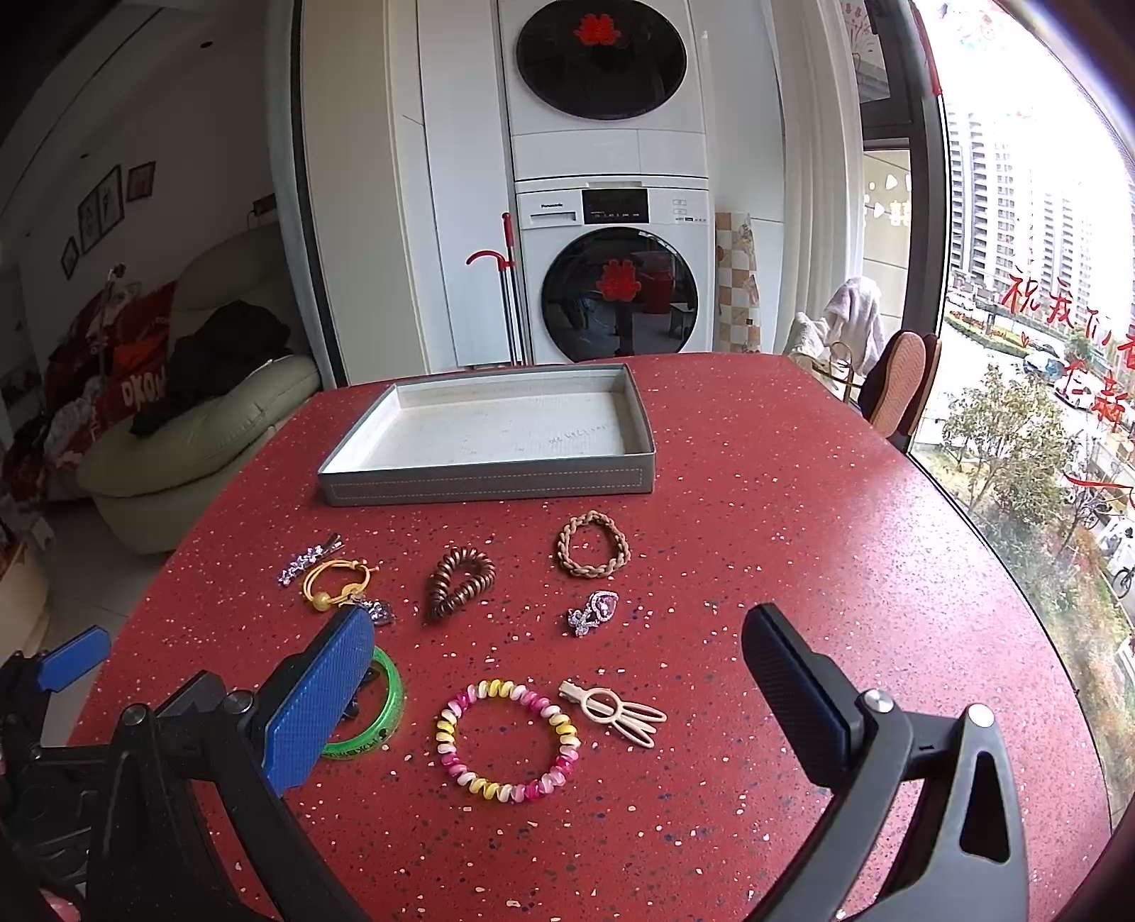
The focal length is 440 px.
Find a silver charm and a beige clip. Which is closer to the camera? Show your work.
Silver charm: at (595, 612), depth ≈ 24.2 cm
Beige clip: at (616, 711), depth ≈ 19.3 cm
Compare the depths: 19.3 < 24.2
Closer to the camera: beige clip
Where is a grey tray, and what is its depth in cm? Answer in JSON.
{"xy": [490, 484], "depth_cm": 34.6}
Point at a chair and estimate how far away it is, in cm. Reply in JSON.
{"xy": [897, 387], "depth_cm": 65.3}
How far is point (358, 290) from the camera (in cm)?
100.4
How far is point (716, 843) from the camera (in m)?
0.13
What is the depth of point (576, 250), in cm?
118.6
